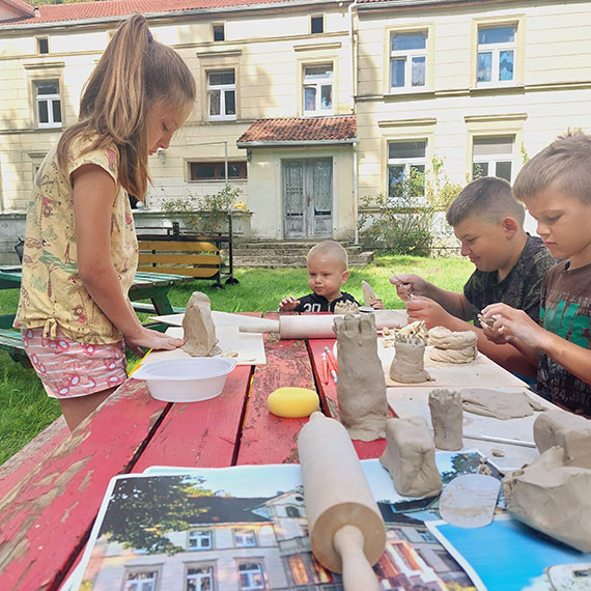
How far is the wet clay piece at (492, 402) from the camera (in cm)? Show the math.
Edges: (461, 400), (533, 408)
Real span ~ 19.6 cm
Apparent span = sqrt((533 - 461)**2 + (408 - 400)**2) = 72 px
Focal length ~ 490 px
Depth = focal length * real span / apparent span = 490 * 19.6 / 72 = 133.4 cm
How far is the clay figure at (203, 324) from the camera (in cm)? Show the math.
Edges: (193, 292), (205, 356)
Real span ~ 25.1 cm
Apparent span = sqrt((205 - 193)**2 + (356 - 292)**2) = 65 px
Depth = focal length * real span / apparent span = 490 * 25.1 / 65 = 189.2 cm
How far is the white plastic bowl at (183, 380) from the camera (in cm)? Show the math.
Edges: (131, 377), (227, 377)
Real span ~ 28.2 cm
Apparent span = 227 - 131 = 96 px
Depth = focal length * real span / apparent span = 490 * 28.2 / 96 = 143.9 cm
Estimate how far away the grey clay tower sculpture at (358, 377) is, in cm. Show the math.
Edges: (353, 313), (367, 441)
Real span ~ 31.9 cm
Apparent span = sqrt((367 - 353)**2 + (441 - 313)**2) = 129 px
Depth = focal length * real span / apparent span = 490 * 31.9 / 129 = 121.2 cm
